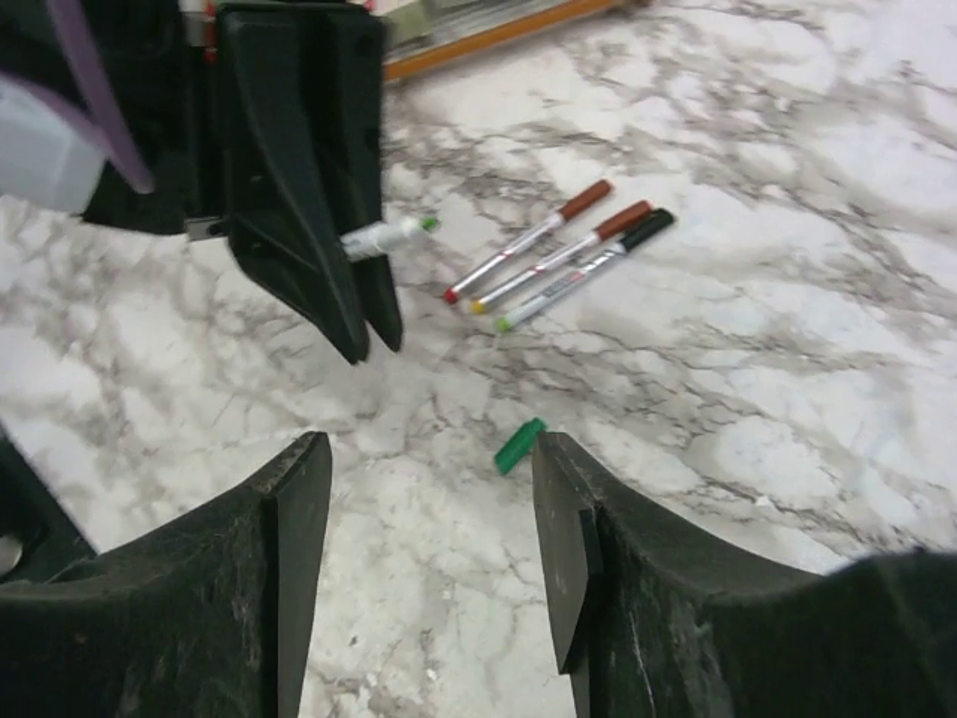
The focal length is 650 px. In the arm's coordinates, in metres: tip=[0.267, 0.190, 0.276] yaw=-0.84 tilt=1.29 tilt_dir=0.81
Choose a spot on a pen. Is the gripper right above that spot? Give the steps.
Pen: pixel (658, 220)
Going straight down, the gripper lands at: (567, 563)
Error right in the image: about 0.079 m
Error up in the image: about 0.218 m
Image right, in the arm's axes = (cos(yaw), sin(yaw)) = (cos(-0.84), sin(-0.84)) = (0.667, -0.745)
Image up, in the arm's axes = (-sin(yaw), cos(yaw)) = (0.745, 0.667)
Move = error right * image right + error up * image up = 0.079 * (0.667, -0.745) + 0.218 * (0.745, 0.667) = (0.215, 0.087) m
Goal = tip + move = (0.267, 0.190) + (0.215, 0.087) = (0.482, 0.277) m
Distance to move = sqrt(0.215^2 + 0.087^2) = 0.232 m
Lined up (within 0.02 m)? 0.232 >= 0.02, so no
